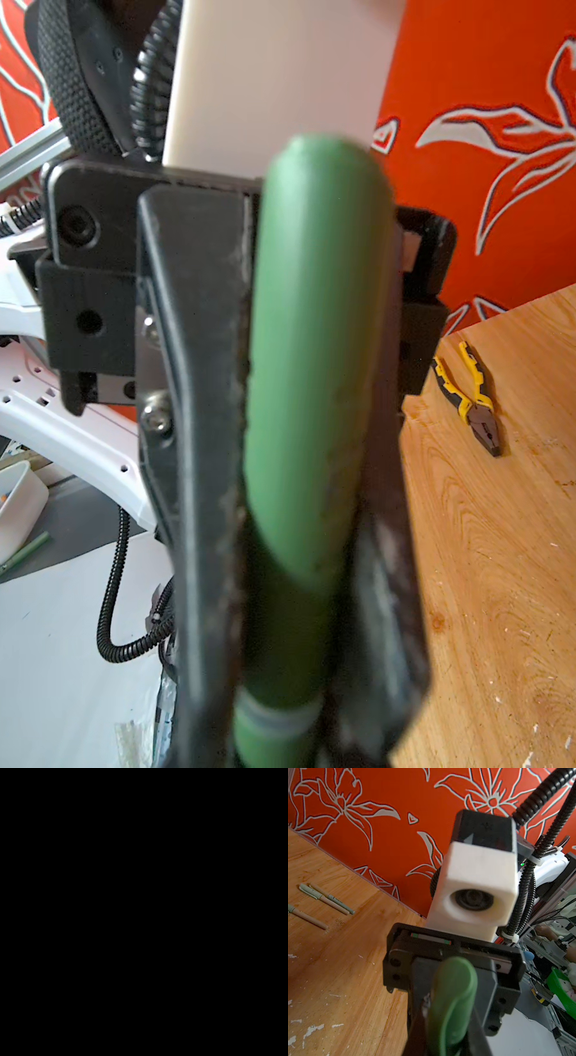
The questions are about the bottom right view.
**Question:** To aim straight at the pen cap at (453, 1000), how far up or down in the end effector's frame should the gripper travel?
(1) up: 1 inch
(2) down: 1 inch
**Answer:** 1

